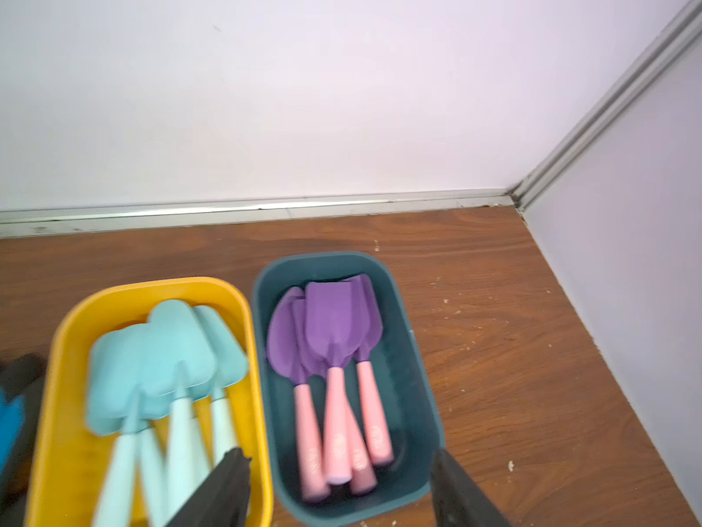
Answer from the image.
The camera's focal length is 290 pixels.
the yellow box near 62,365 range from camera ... 22.7 centimetres
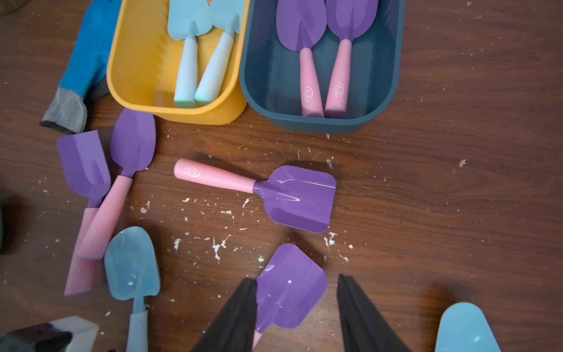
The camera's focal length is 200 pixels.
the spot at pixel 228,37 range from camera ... 28.3 centimetres
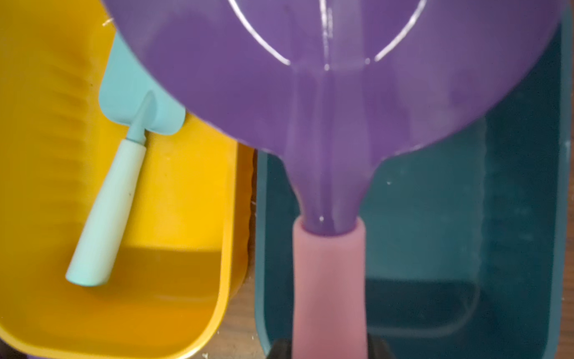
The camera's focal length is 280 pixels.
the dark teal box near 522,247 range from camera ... 15.5 centimetres
